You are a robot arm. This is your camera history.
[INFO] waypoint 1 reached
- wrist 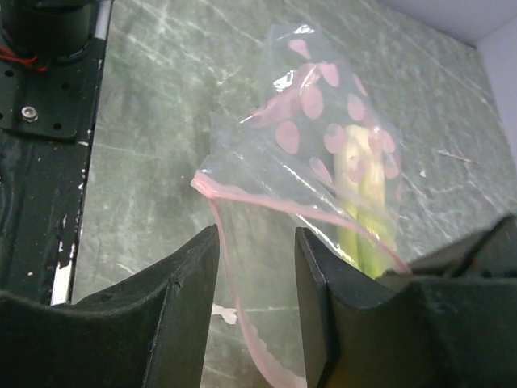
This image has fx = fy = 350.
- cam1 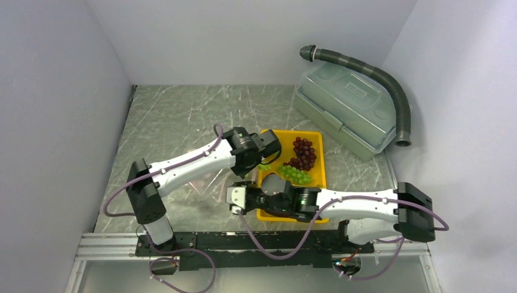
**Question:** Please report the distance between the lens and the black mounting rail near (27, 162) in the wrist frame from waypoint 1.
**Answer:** About 284 mm

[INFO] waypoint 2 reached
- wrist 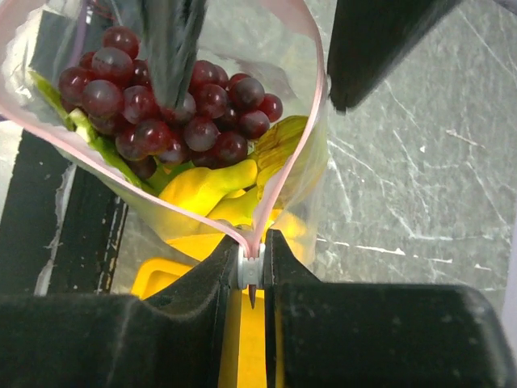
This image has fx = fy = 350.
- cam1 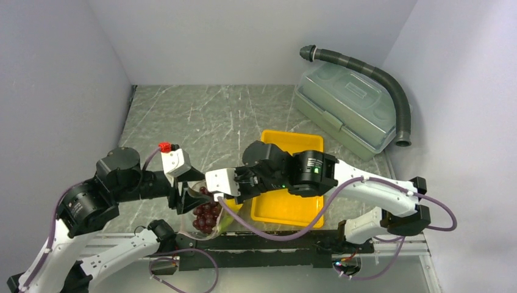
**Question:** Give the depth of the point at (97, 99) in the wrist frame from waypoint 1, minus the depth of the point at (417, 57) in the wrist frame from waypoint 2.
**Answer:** -246 mm

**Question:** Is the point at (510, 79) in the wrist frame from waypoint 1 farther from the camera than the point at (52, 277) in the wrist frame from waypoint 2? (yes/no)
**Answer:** Yes

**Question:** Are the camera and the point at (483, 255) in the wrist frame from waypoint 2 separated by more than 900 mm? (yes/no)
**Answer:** No

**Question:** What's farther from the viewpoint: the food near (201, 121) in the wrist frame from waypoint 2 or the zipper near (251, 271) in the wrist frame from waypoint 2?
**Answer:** The food

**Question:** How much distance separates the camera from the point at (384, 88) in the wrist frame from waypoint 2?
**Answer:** About 550 mm

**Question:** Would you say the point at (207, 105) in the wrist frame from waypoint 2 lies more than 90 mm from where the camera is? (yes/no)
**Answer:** Yes

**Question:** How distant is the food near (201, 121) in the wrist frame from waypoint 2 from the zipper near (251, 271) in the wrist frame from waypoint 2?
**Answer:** About 117 mm

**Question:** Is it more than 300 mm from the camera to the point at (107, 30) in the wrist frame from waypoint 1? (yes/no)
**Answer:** Yes

